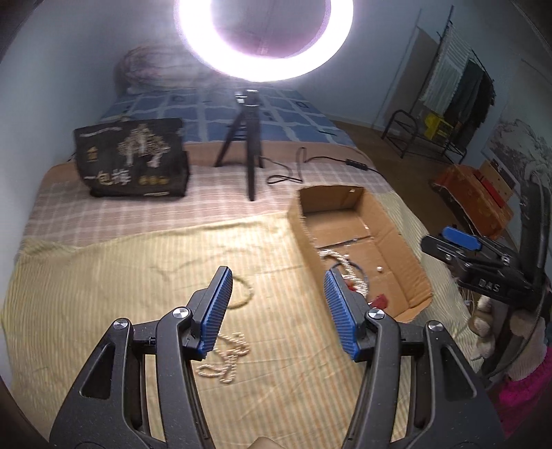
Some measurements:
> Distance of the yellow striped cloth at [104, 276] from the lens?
Around 8.9in.
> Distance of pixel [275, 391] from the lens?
Around 7.6in.
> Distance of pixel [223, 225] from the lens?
Around 13.2in.
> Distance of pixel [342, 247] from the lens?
Around 14.0in.
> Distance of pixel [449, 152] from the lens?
Around 89.1in.
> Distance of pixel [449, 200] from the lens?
Around 50.0in.
